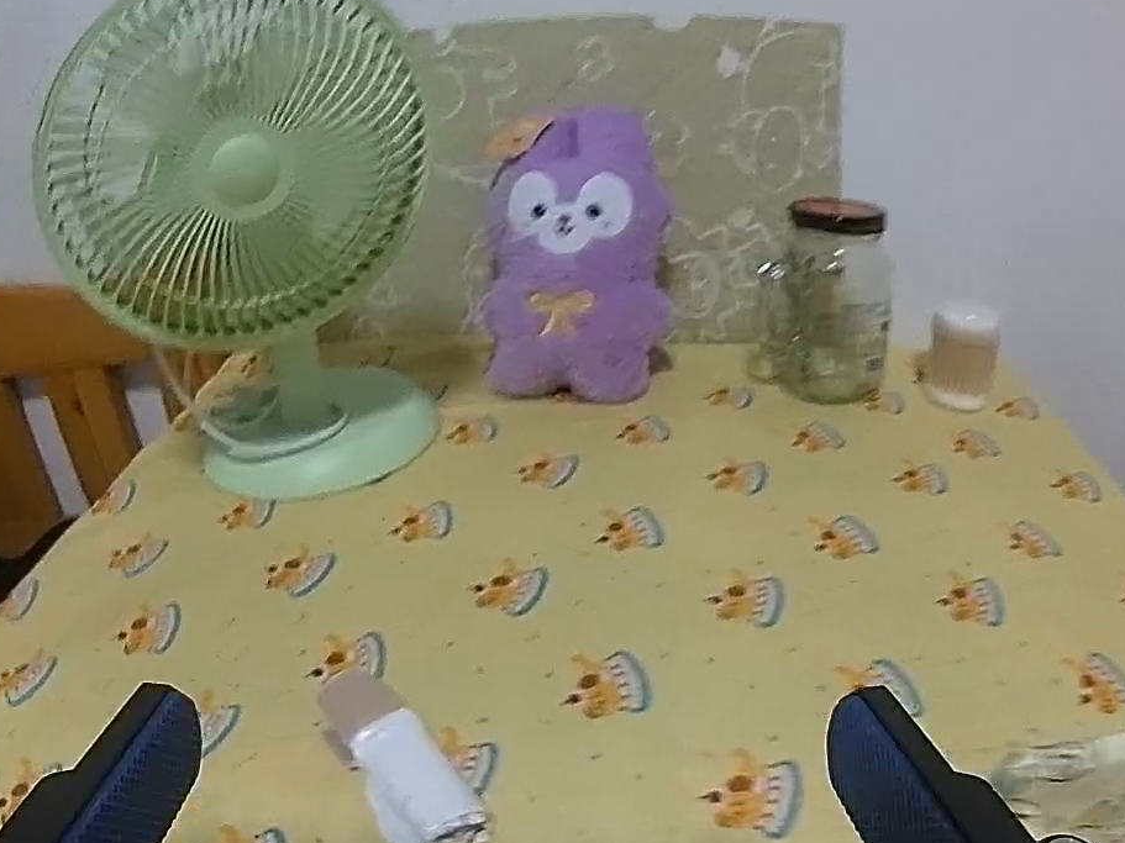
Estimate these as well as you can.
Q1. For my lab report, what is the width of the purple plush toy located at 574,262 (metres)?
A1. ~0.124 m

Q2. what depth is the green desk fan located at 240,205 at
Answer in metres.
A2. ~0.339 m

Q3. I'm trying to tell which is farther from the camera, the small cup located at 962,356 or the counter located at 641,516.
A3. The small cup

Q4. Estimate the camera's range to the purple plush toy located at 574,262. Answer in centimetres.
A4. ~51.4 cm

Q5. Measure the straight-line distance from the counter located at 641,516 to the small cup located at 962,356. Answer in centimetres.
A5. ~29.0 cm

